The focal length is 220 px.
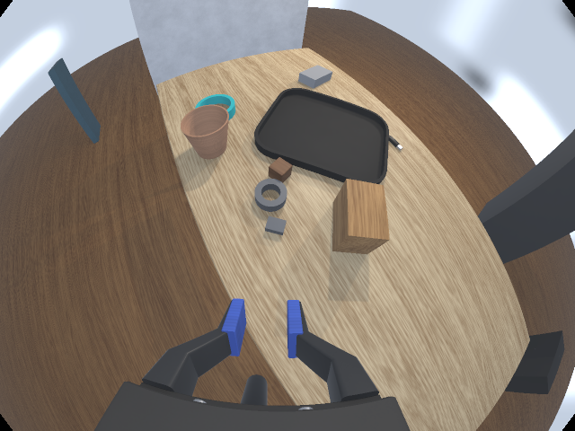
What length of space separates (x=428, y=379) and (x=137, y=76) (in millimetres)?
2988

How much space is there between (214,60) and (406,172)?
71.2cm

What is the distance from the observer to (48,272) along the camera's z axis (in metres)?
0.77

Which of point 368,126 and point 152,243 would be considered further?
point 152,243

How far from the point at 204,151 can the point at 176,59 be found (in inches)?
18.67

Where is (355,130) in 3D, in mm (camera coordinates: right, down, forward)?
(158, -198, 463)

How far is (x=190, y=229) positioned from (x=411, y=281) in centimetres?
99.3

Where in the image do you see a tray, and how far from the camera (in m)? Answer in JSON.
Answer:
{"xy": [325, 136], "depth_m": 0.444}

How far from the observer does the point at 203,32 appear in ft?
1.59

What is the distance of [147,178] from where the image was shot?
112.2 centimetres

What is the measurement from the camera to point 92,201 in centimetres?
101.8

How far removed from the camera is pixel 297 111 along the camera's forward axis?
0.47m

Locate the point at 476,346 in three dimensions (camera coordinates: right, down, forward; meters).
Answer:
(0.398, 0.275, 0.272)

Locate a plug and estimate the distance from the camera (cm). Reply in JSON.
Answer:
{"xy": [394, 143], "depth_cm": 45.4}

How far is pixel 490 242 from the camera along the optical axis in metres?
0.38

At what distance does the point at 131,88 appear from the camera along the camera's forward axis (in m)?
1.54

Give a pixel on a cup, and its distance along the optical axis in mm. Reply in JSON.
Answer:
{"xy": [206, 125], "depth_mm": 390}

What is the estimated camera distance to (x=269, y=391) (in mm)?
734

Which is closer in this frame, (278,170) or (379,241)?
(379,241)

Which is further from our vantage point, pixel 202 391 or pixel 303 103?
pixel 202 391

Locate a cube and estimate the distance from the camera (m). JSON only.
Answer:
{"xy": [279, 170], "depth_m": 0.361}

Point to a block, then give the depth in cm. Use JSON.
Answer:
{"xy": [275, 225], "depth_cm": 33.7}
